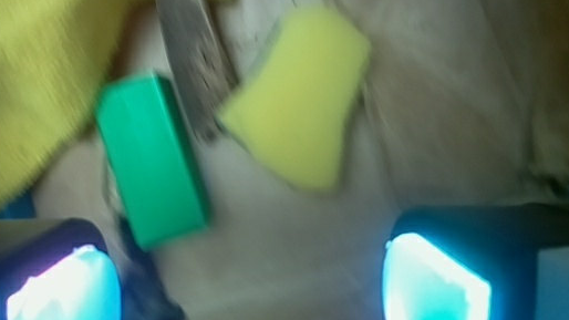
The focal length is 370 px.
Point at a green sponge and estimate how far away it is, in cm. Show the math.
Position in the image: (140, 120)
Edge pixels: (127, 81), (177, 236)
Size in pixels = sqrt((177 - 127)^2 + (236 - 81)^2) = 163 px
Real size: about 6.2 cm
Distance = focal length * real size / size in pixels = 370 * 6.2 / 163 = 14.1 cm
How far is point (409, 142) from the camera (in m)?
0.129
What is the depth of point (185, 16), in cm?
13.4
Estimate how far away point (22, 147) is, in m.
0.150
